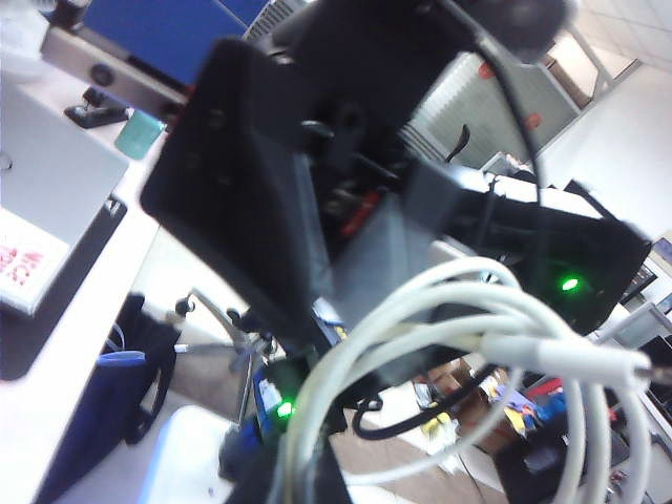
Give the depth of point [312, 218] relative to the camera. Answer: Approx. 14.0 cm.
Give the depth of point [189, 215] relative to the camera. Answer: Approx. 14.6 cm.
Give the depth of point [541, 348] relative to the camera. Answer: Approx. 9.4 cm.
